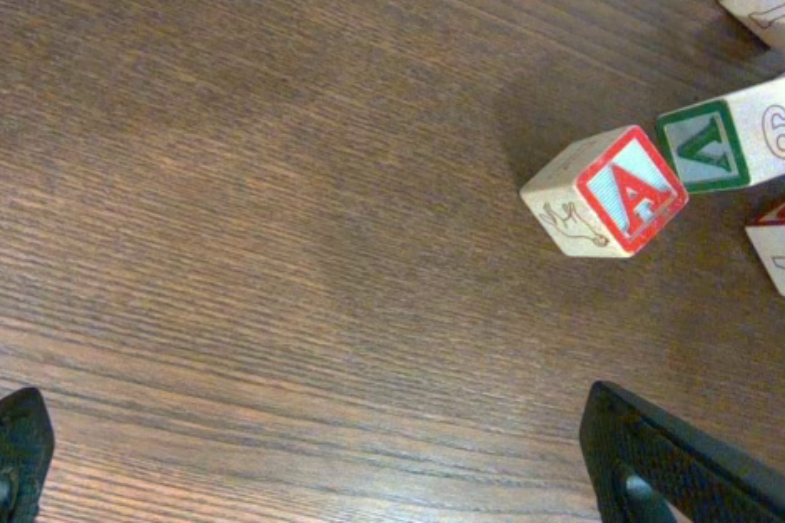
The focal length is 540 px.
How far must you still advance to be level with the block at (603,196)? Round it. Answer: approximately 8 cm
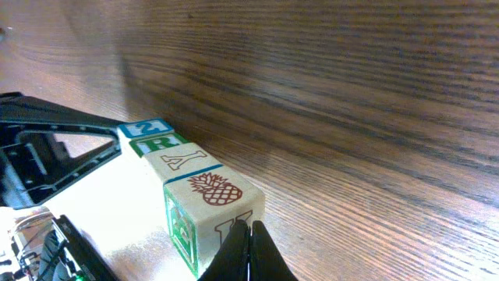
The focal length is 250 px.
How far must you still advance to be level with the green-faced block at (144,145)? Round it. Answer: approximately 5 cm
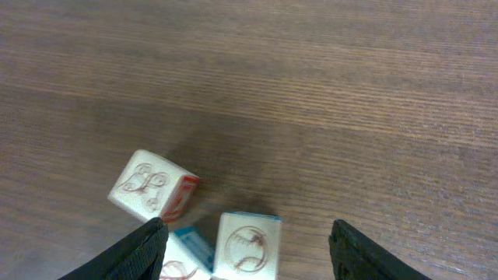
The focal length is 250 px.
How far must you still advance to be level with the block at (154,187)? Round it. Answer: approximately 4 cm
